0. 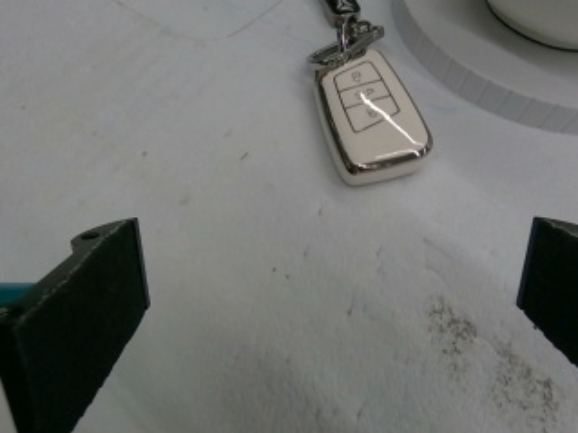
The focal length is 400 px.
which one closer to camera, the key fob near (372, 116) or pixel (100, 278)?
Looking at the key fob near (372, 116) and pixel (100, 278), what sits nearer the lens is pixel (100, 278).

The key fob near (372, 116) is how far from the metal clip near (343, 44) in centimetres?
The 3D distance between the metal clip near (343, 44) and the key fob near (372, 116) comes to 4.8 cm.

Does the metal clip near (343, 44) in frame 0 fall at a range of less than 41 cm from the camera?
Yes

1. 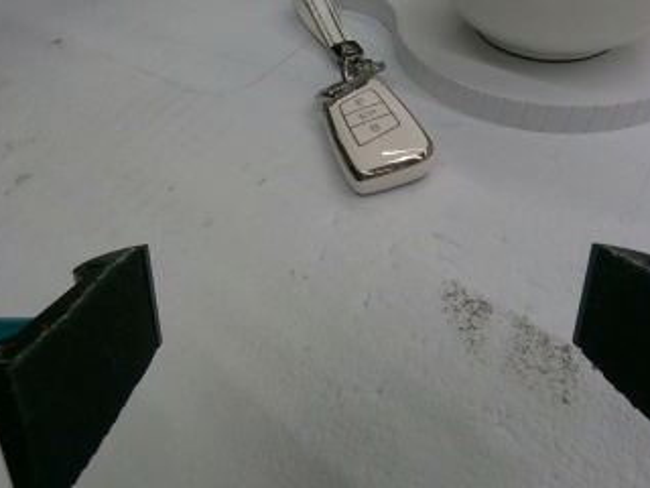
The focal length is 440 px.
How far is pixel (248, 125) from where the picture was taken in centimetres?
The camera is separated from pixel (248, 125) by 23.5 cm.

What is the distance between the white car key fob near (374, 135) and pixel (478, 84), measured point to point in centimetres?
From the white car key fob near (374, 135) to pixel (478, 84) it is 6.7 cm.

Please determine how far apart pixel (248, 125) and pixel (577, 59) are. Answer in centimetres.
As the crow flies, pixel (248, 125) to pixel (577, 59) is 17.3 cm.

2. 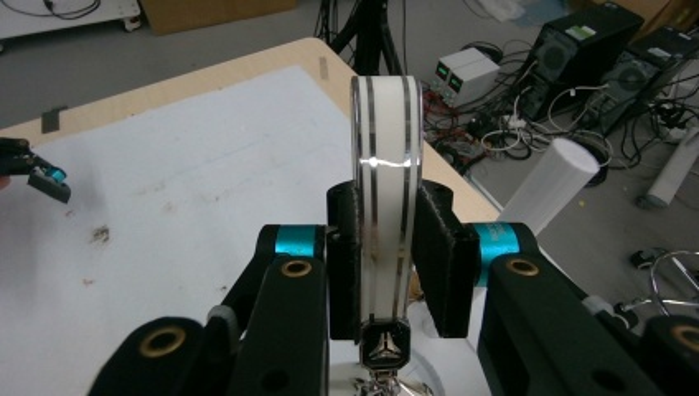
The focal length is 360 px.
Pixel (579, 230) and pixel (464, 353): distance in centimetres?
As the crow flies, pixel (579, 230) to pixel (464, 353) is 110.6 cm.

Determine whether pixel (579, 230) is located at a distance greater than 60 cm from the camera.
Yes

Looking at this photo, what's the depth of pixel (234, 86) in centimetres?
Along the camera's viewing axis, pixel (234, 86) is 54.9 cm out.

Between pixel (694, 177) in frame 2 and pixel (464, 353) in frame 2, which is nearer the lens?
Between pixel (464, 353) in frame 2 and pixel (694, 177) in frame 2, the lens is nearest to pixel (464, 353) in frame 2.

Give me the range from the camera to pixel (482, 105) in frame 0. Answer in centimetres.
The estimated depth of pixel (482, 105) in frame 0 from the camera is 18.7 cm.

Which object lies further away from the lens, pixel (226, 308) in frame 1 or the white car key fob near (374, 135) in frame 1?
Of pixel (226, 308) in frame 1 and the white car key fob near (374, 135) in frame 1, the more distant from the viewpoint is the white car key fob near (374, 135) in frame 1.

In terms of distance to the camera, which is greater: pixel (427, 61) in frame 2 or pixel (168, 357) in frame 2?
Comparing pixel (168, 357) in frame 2 and pixel (427, 61) in frame 2, the more distant object is pixel (427, 61) in frame 2.

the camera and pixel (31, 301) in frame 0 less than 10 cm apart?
Yes

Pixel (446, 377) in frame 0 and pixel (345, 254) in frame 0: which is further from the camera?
Out of pixel (446, 377) in frame 0 and pixel (345, 254) in frame 0, the one further from the camera is pixel (345, 254) in frame 0.

